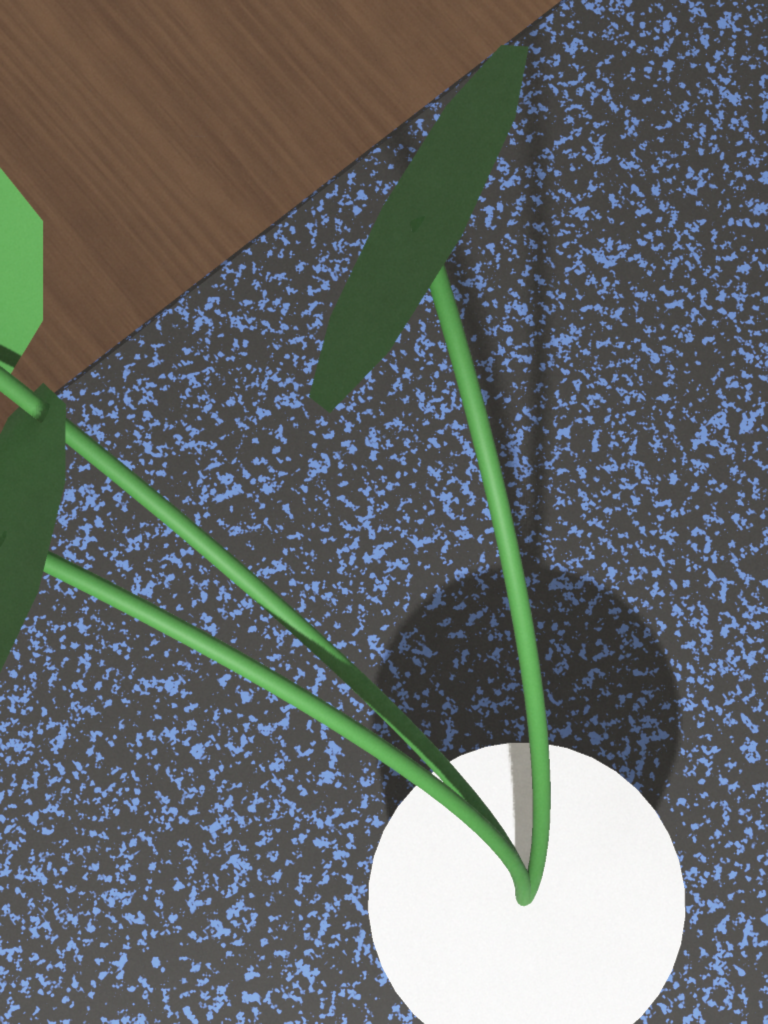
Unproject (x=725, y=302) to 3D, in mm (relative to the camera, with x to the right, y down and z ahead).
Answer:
(107, -65, 689)

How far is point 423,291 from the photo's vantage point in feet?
1.278

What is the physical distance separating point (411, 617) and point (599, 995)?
14.3cm

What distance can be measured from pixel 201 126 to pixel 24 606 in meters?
1.005

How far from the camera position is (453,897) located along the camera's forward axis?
0.569 meters

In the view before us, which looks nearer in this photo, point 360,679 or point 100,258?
point 360,679

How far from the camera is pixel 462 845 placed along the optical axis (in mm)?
573

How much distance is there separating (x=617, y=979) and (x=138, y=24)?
0.934 m

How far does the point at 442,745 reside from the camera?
0.653 metres

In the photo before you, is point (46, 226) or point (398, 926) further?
point (46, 226)

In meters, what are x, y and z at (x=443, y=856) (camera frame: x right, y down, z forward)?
(0.015, 0.089, 0.572)

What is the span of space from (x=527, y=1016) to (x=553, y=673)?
127 mm

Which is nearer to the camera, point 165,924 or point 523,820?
point 523,820

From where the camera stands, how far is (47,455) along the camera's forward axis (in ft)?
1.354

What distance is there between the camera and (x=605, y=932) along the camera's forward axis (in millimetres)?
568

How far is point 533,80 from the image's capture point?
707 mm

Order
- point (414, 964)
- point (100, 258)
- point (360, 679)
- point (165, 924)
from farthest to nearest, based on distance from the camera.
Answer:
point (100, 258) → point (165, 924) → point (414, 964) → point (360, 679)

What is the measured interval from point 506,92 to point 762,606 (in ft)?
0.946

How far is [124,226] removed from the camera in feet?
4.385

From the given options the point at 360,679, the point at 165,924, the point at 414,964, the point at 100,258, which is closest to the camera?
the point at 360,679

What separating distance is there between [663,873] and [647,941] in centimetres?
1.8

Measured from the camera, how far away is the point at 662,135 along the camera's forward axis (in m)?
0.703

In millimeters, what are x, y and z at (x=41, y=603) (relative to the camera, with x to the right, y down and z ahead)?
(-103, 27, 662)
